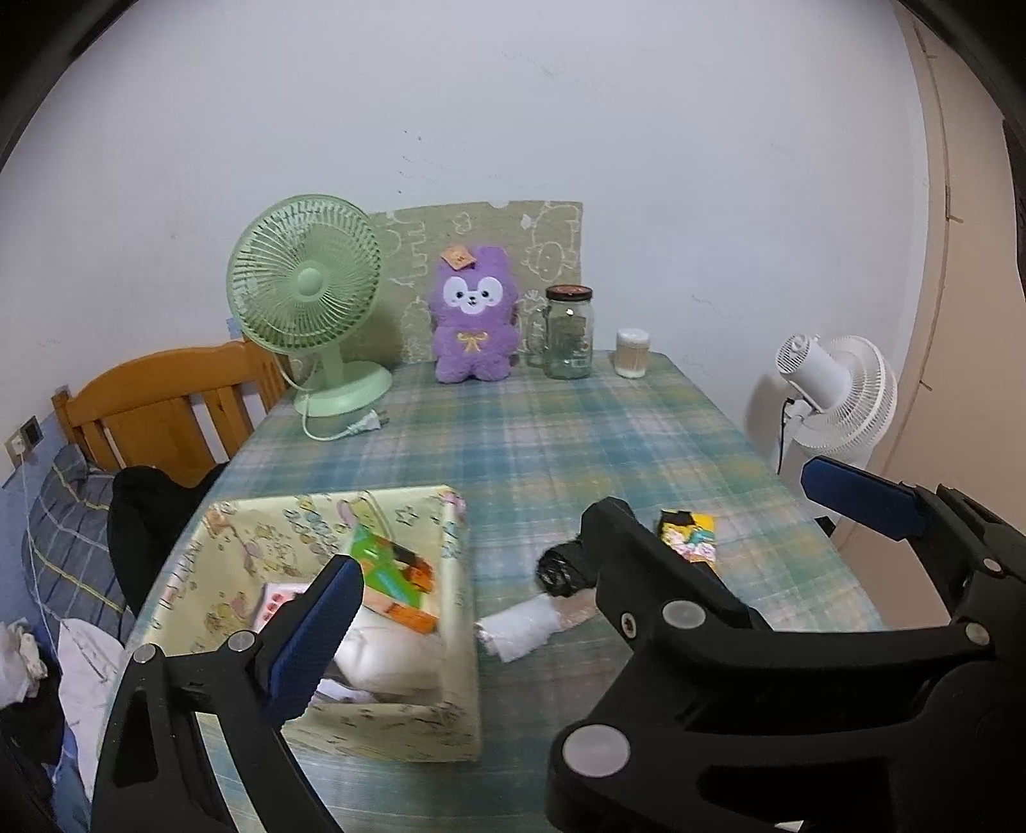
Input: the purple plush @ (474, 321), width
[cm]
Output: 13.3 cm.
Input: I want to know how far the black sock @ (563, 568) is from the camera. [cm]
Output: 27.1 cm.
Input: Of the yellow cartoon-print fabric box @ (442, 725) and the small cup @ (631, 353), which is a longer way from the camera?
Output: The small cup.
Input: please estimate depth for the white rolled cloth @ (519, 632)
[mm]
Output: 248 mm.
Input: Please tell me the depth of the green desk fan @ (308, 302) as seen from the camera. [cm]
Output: 41.4 cm.
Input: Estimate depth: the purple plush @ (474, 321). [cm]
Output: 56.9 cm.
